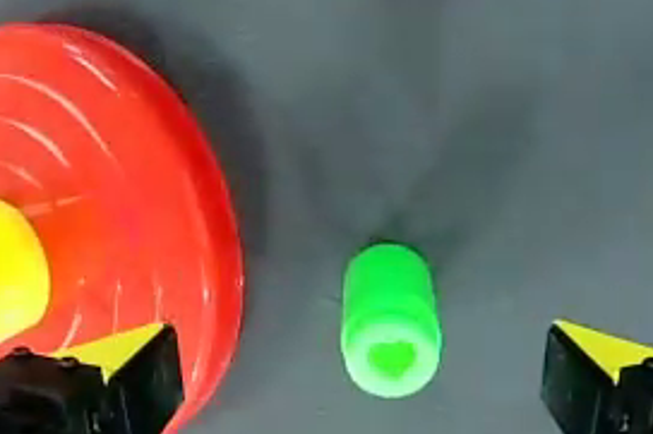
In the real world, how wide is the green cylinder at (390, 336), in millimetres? 23
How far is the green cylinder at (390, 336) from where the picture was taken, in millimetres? 115
